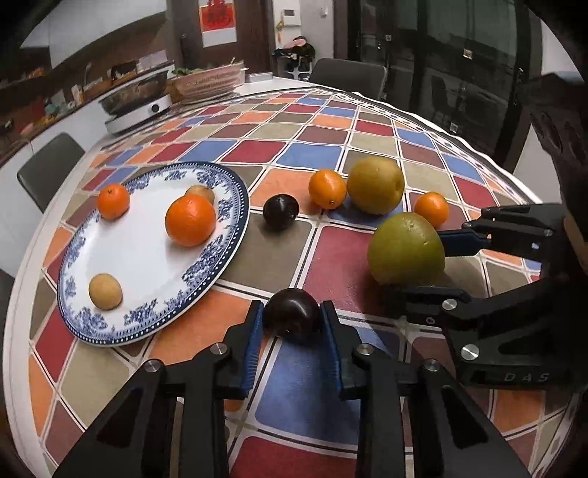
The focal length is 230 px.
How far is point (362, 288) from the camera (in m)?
0.140
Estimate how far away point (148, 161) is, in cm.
29.2
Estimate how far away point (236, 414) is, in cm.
9.3
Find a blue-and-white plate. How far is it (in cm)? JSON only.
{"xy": [162, 278], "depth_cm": 14.6}
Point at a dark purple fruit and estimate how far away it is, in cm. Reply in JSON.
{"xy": [280, 210], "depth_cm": 16.3}
